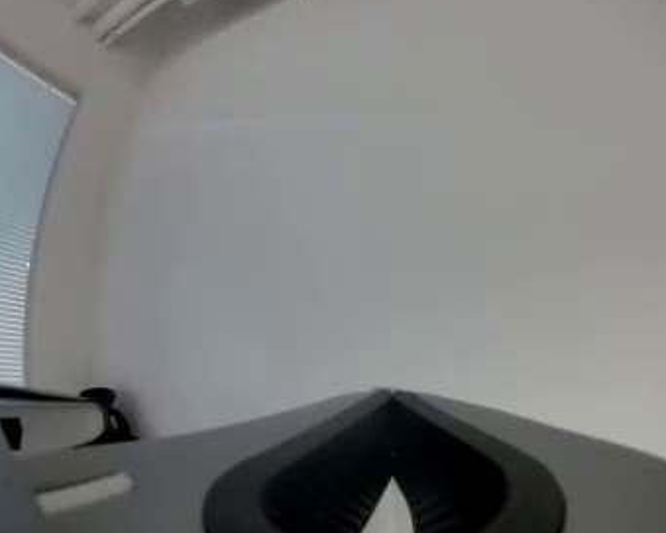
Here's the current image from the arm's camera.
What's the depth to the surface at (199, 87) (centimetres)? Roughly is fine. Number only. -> 113
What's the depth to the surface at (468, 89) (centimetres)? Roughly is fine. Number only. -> 64
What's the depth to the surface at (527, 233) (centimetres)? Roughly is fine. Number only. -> 53
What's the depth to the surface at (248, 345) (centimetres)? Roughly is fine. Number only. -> 78
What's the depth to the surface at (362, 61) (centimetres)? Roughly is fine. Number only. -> 79
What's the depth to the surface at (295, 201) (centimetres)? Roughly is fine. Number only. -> 79
